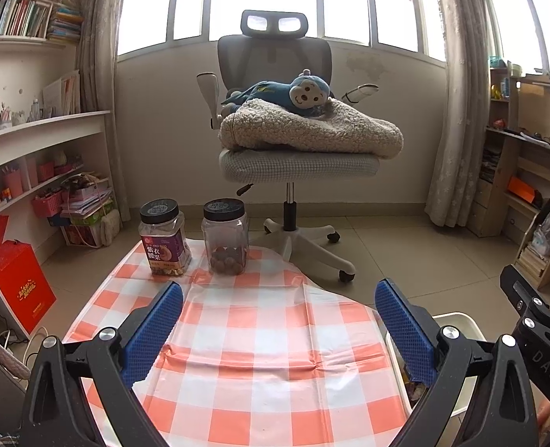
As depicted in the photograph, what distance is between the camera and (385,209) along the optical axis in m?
1.469

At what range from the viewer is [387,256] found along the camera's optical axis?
1067mm

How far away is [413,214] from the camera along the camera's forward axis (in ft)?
4.857

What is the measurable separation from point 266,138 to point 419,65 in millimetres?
1315

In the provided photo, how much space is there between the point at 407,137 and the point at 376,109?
276mm

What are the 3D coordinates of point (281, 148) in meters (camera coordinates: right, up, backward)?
(0.016, 0.202, -0.623)

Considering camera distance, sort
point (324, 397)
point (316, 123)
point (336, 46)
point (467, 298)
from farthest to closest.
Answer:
point (336, 46), point (467, 298), point (316, 123), point (324, 397)

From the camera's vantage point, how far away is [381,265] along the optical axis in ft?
3.309

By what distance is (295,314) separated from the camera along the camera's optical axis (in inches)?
17.47

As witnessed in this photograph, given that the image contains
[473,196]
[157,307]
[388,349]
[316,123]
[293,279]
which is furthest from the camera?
[473,196]

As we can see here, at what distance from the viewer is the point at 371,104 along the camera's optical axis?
47.29 inches

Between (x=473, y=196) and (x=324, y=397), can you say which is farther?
(x=473, y=196)

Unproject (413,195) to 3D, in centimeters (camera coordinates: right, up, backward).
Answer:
(95.0, 19.0, -144.0)

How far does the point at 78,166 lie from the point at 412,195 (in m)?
2.198

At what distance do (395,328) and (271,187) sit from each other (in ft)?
4.431

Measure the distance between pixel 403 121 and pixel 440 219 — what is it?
2.145ft

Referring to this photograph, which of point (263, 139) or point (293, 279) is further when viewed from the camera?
point (263, 139)

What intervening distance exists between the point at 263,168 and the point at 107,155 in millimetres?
1167

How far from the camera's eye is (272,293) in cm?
49.8

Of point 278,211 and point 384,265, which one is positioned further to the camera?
point 278,211

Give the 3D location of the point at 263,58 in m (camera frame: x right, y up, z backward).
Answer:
(-0.055, 0.765, -0.924)

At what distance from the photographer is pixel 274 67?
0.948 m

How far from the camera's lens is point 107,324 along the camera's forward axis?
37.9 cm
